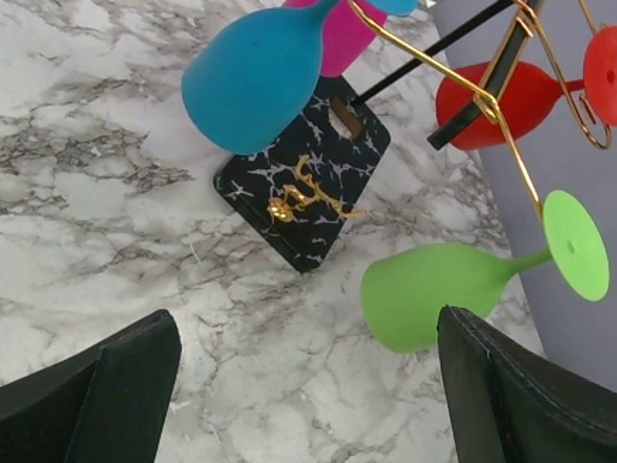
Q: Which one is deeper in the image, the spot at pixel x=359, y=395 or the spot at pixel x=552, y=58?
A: spot at pixel x=359, y=395
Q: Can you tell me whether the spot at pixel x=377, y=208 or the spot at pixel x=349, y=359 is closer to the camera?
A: spot at pixel x=349, y=359
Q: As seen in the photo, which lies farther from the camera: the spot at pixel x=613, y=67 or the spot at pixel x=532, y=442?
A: spot at pixel x=613, y=67
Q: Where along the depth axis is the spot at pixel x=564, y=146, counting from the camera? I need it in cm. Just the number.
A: 83.8
